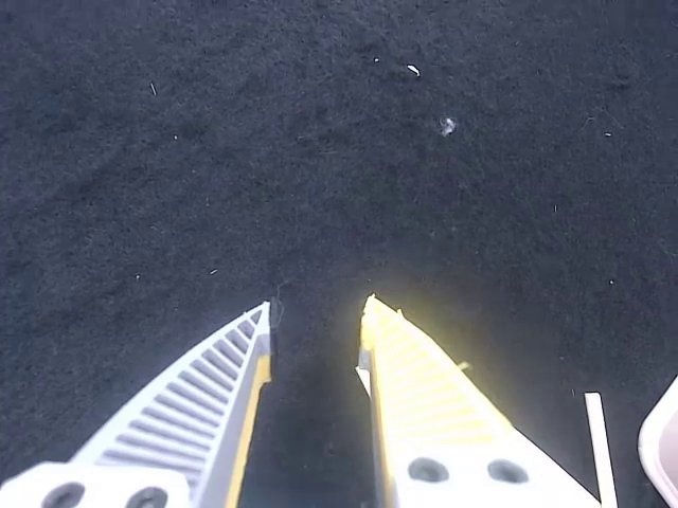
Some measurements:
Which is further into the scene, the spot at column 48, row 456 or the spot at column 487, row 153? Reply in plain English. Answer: The spot at column 487, row 153.
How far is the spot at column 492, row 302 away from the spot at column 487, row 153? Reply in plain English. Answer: Somewhere around 0.074 m.
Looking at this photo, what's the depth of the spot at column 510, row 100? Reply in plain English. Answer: 0.251 m, roughly.
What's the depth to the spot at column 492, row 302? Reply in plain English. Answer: 0.216 m from the camera.
